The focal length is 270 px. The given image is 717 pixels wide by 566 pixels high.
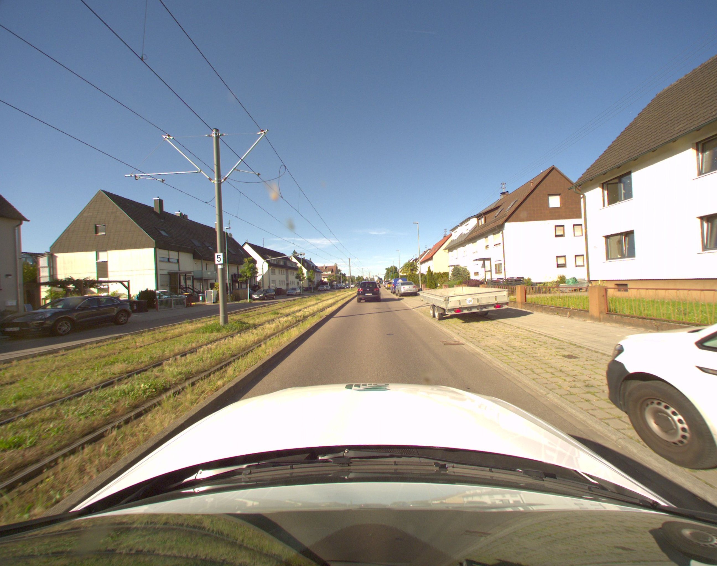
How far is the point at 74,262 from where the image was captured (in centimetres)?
2860

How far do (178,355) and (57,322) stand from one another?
1027cm

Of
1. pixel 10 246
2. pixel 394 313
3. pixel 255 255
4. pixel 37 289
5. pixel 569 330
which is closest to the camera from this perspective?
pixel 569 330

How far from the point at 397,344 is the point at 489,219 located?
28093 mm

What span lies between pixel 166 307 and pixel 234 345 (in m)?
22.8

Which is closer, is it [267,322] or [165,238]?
[267,322]

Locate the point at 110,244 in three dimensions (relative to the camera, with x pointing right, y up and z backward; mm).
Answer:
(-26746, 3883, -28339)

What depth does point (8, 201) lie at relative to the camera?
1767cm

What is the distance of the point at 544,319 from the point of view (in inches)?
327

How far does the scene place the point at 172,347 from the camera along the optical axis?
6.60 meters

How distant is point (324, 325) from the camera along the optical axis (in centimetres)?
974

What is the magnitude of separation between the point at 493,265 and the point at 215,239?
4141 centimetres

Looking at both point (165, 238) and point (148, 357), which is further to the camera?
point (165, 238)

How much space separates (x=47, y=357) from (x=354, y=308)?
11.8 m

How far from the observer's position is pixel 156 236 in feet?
96.8

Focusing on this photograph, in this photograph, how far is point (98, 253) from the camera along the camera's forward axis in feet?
93.9

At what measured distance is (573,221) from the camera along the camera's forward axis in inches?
926

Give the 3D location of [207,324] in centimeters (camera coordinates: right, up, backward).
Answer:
(-630, -173, -1085)

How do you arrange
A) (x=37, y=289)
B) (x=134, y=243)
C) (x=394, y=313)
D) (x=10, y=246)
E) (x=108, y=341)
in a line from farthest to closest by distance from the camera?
(x=134, y=243) → (x=37, y=289) → (x=10, y=246) → (x=394, y=313) → (x=108, y=341)

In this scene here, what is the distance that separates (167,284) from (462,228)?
124 ft

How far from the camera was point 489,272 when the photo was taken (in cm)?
2701

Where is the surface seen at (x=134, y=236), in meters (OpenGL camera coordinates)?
(-24.18, 4.63, -28.25)

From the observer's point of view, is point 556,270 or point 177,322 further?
point 556,270
